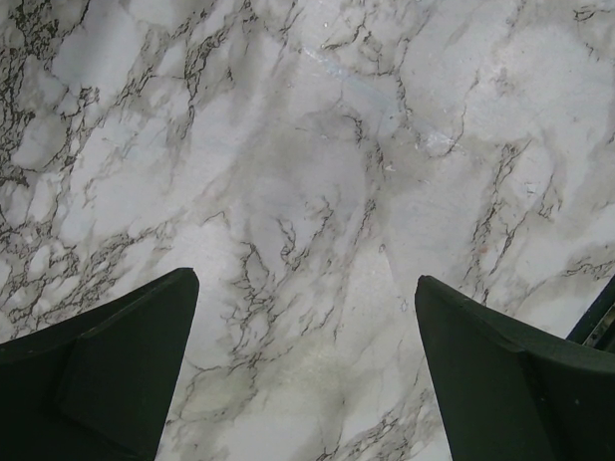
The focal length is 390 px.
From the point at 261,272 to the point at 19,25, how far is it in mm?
202

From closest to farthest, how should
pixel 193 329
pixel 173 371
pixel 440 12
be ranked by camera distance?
pixel 173 371, pixel 440 12, pixel 193 329

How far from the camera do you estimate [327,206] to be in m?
0.251

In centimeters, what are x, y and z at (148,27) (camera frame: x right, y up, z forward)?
(-9.3, 11.9, 23.0)

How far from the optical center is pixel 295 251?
0.837 ft

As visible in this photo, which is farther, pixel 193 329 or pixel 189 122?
pixel 193 329

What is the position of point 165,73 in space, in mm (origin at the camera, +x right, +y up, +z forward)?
(-85, 94, 235)

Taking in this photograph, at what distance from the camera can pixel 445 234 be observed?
0.837ft

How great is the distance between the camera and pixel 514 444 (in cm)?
7.4

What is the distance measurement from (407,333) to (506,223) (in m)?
0.099

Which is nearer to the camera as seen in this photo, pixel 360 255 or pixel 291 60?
pixel 291 60

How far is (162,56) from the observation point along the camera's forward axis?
233 mm

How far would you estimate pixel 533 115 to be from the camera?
0.243 m

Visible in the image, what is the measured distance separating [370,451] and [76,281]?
0.781 ft

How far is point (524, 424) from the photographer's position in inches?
2.71

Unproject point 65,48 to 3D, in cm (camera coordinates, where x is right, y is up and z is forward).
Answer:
(-14.2, 10.7, 23.1)

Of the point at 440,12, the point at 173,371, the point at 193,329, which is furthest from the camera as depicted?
the point at 193,329

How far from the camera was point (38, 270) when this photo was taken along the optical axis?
254 mm

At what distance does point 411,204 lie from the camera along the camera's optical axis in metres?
0.251

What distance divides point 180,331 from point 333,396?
175 millimetres

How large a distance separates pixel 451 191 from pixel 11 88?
0.276 meters

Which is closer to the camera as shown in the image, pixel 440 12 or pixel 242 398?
pixel 440 12

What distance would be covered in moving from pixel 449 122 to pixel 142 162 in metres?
0.193
